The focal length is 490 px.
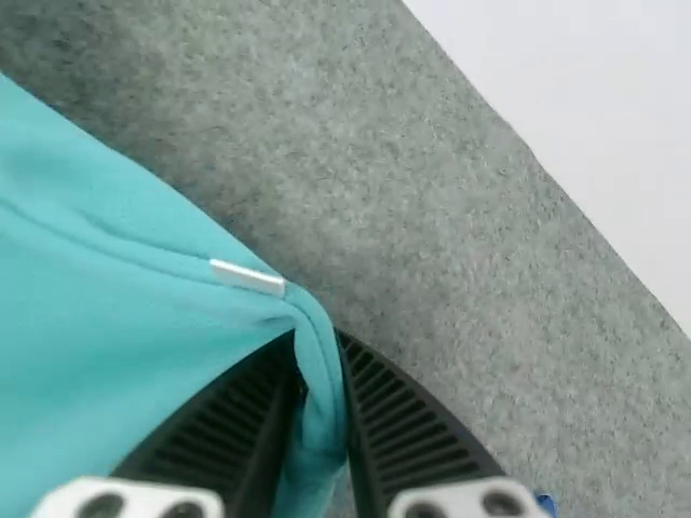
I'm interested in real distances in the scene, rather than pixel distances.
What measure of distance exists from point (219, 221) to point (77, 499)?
192mm

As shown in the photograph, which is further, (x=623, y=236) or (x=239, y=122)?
(x=623, y=236)

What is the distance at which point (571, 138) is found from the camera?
36.1 cm

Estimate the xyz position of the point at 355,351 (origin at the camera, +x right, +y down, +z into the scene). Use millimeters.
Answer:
(0, 23, 124)

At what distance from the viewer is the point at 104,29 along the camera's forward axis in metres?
0.241

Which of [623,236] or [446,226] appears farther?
[623,236]

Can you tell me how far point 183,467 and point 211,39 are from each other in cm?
24.8

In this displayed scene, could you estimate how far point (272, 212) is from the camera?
0.268 metres

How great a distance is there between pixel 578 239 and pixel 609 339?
0.083 metres

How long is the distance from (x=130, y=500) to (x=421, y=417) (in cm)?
5.3

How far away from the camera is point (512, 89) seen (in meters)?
0.353

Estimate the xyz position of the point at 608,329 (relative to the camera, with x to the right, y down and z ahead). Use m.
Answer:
(0.201, 0.056, 0.390)

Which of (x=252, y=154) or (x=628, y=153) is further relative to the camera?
(x=628, y=153)

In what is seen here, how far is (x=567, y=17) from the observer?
0.301 metres

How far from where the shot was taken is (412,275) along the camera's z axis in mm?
306

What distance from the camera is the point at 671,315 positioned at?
0.437 m

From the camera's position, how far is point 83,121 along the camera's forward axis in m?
0.229

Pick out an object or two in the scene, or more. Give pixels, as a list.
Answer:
- small white tag (246, 277)
